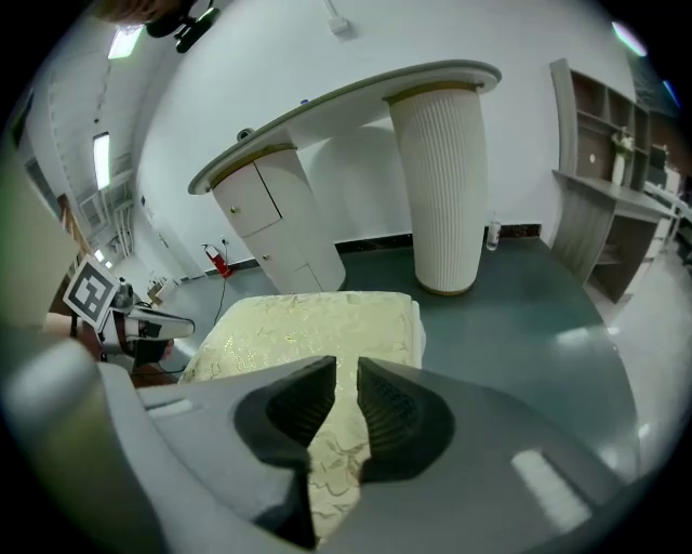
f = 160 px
Operator: I want to know how far the spot at pixel 282,334 is from the camera. Answer in centimeters. Roughly is fine.
Robot: From where the picture was taken, the spot at pixel 282,334 is about 18cm away.
Operator: What's the camera depth reading for the stool at pixel 314,325 in centimeters? Roughly is fine.
Robot: Looking through the camera, the stool at pixel 314,325 is about 18cm away.
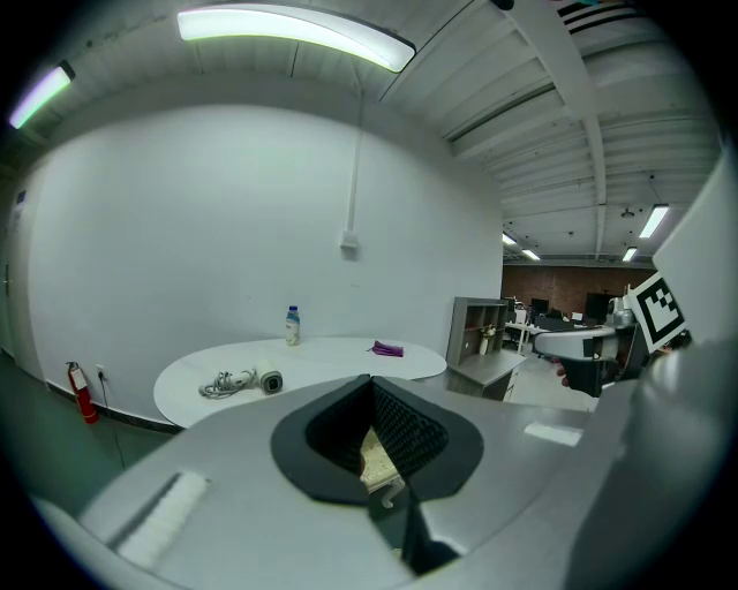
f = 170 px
Operator: I want to know how far the white dressing table at pixel 328,360 is from the camera. Answer in centimeters. Roughly is fine.
Robot: From where the picture was taken, the white dressing table at pixel 328,360 is about 74cm away.
Operator: What's the camera depth reading for the purple pouch at pixel 386,347 in centimeters? Roughly is fine.
Robot: Looking through the camera, the purple pouch at pixel 386,347 is about 88cm away.
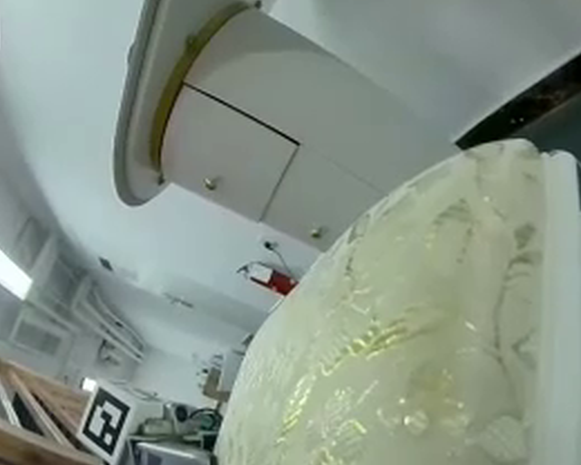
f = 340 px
Operator: I want to know how far the spot at pixel 141,155 is from the camera. Answer in centimeters. Roughly is fine.
Robot: From where the picture was taken, the spot at pixel 141,155 is about 68cm away.
Operator: What's the camera depth reading for the spot at pixel 273,112 in centimeters? Roughly is fine.
Robot: Looking through the camera, the spot at pixel 273,112 is about 63cm away.
